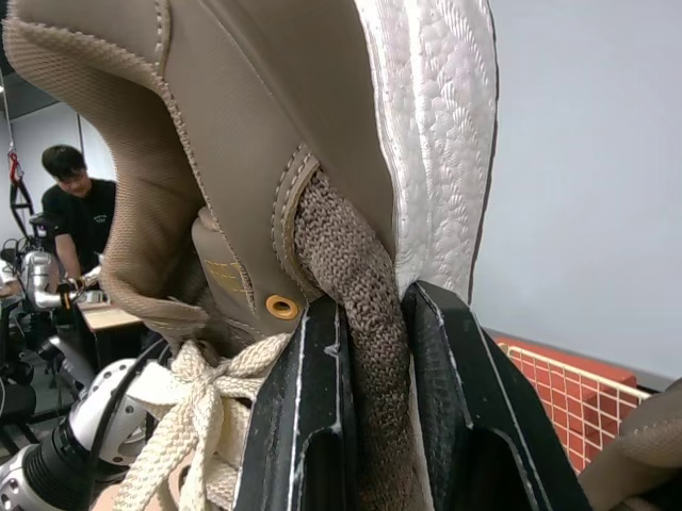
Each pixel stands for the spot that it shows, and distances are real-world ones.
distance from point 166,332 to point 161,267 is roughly 2 cm
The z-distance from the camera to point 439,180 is 10 cm.
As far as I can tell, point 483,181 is 11 cm from the camera.
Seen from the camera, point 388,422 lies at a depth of 8 cm.
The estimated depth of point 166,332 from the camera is 13 cm.
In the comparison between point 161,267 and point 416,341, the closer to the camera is point 416,341.
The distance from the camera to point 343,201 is 8 cm.
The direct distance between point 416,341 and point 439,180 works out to 4 cm.
